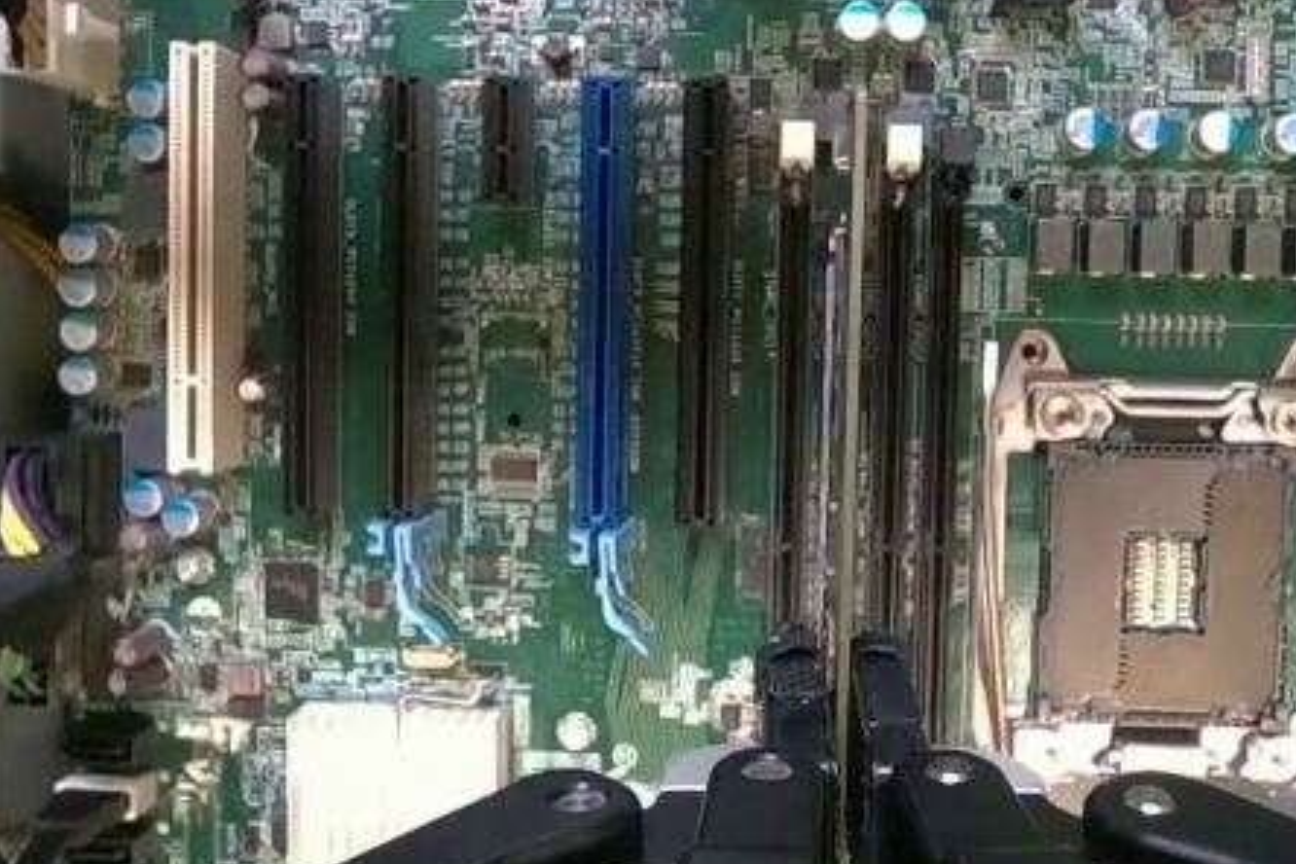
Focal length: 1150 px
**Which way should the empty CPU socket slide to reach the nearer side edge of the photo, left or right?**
right

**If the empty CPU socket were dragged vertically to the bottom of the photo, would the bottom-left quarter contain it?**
no

